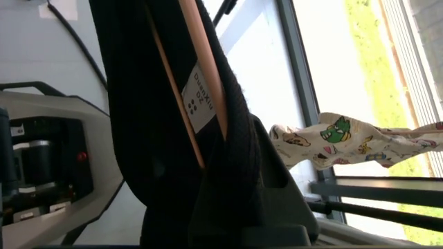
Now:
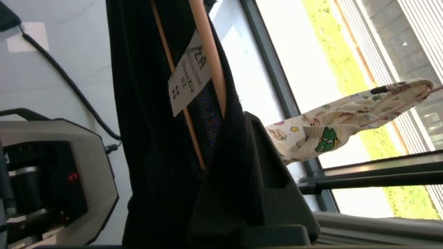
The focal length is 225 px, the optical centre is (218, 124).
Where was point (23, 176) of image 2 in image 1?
[35, 149]
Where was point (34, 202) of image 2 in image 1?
[44, 176]
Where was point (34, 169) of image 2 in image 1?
[47, 143]
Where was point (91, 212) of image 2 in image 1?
[97, 192]
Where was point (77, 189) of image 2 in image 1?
[85, 168]
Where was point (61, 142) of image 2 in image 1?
[74, 120]
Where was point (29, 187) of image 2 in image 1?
[41, 160]
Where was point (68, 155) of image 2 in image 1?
[79, 134]
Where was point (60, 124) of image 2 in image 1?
[75, 102]
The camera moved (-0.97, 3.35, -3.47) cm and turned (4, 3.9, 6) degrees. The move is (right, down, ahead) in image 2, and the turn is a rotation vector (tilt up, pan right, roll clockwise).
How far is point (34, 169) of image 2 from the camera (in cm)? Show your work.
Match in image 1: (47, 143)
Lens distortion: small
Without the rotation = (47, 143) rotated by (-4, -3.9, -6) degrees = (23, 180)
Disparity in x = 23 − 34 = -11 px
Pixels from centre = 23 − 218 = -195 px
Depth = (focal length × move right − pixels from centre × move ahead) ÷ disparity = (225 × (-0.97) − (-195) × (-3.47)) ÷ (-11) = (-218.25 − 676.65) ÷ (-11) = -894.9 ÷ (-11) = 81.4 cm
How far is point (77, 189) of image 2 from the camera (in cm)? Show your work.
Match in image 1: (85, 168)
Lens distortion: small
Without the rotation = (85, 168) rotated by (-4, -3.9, -6) degrees = (67, 202)
Disparity in y = 202 − 189 = 13 px
Pixels from centre = 202 − 124 = 78 px
Depth = (focal length × move down − pixels from centre × move ahead) ÷ disparity = (225 × 3.35 − 78 × (-3.47)) ÷ 13 = (753.75 − (-270.66)) ÷ 13 = 1024.41 ÷ 13 = 78.8 cm
